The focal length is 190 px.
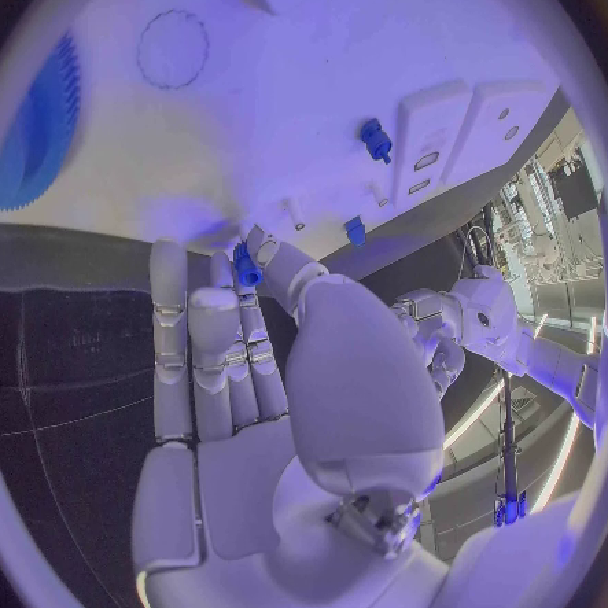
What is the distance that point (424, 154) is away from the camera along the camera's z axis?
0.11 meters

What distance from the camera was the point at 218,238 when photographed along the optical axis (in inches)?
5.22

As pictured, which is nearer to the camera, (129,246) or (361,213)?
(129,246)

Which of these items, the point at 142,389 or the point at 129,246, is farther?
the point at 142,389

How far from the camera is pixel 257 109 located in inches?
2.40

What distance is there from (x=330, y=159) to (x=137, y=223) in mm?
123

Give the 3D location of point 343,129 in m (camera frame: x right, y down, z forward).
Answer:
(0.024, -0.079, 0.086)

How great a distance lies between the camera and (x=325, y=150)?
0.318 ft

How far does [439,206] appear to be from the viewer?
24.3 centimetres

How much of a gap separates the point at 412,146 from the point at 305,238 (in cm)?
12.6

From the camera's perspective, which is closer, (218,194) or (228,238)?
(218,194)

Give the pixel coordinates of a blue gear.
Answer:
(39, 125)

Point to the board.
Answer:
(287, 92)

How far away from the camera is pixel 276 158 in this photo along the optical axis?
0.09 m

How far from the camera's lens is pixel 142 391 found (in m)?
0.43

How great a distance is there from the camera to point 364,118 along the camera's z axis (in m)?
0.08

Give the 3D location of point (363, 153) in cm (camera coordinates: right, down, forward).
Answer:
(4.1, -8.3, 10.8)

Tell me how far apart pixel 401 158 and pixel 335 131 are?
2.42 inches

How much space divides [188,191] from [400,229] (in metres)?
0.32
